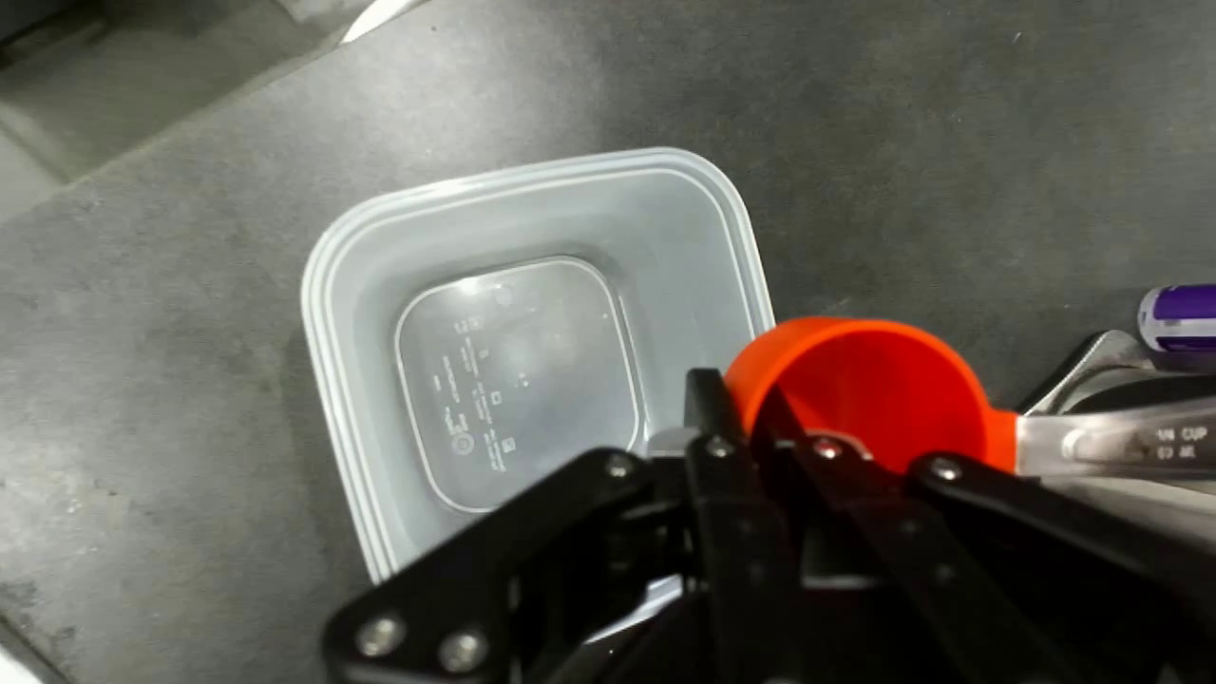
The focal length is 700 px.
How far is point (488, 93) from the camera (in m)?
0.334
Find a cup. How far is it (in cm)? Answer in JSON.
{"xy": [879, 385], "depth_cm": 18.4}
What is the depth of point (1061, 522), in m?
0.106
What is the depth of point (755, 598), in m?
0.081
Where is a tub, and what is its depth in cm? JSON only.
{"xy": [693, 238], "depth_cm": 29.7}
